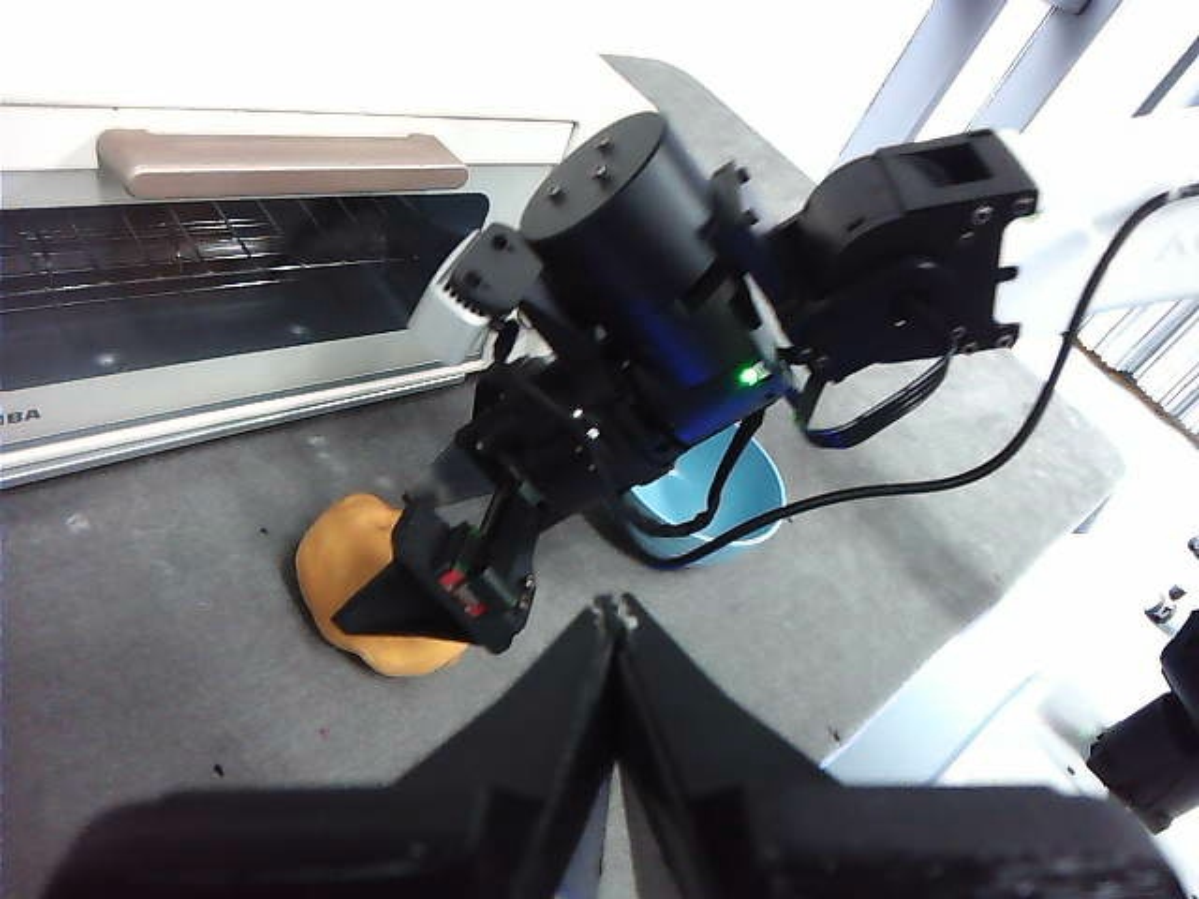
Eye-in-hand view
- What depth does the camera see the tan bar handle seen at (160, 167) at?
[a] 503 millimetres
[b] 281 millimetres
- b
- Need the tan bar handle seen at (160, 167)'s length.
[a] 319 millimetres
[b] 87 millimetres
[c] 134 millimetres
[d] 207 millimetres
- c
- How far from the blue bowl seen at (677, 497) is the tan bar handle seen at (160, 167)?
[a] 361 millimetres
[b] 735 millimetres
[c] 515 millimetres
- a
